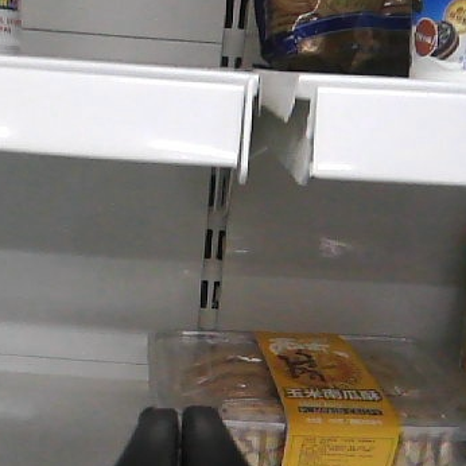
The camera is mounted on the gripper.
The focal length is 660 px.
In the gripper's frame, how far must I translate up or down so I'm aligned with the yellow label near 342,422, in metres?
You'd move 0.154 m down.

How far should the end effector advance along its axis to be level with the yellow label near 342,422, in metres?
0.252 m ahead.

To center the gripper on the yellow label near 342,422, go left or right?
I'm going with right.

